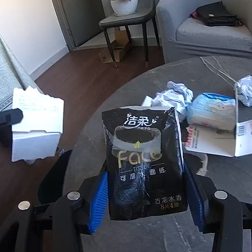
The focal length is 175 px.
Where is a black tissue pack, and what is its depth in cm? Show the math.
Pixel: (144, 163)
Edge pixels: (107, 165), (181, 158)
Size in pixels = sqrt((181 - 107)^2 + (165 - 158)^2) = 74 px
Actual size: about 4.7 cm
Distance = focal length * actual size / size in pixels = 175 * 4.7 / 74 = 11.1 cm
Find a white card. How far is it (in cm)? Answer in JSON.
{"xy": [37, 124], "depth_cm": 19.6}
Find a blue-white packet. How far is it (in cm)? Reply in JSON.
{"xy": [213, 111], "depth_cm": 20.7}
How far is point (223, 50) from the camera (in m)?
0.902
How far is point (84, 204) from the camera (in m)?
0.074
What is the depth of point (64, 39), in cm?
200.4
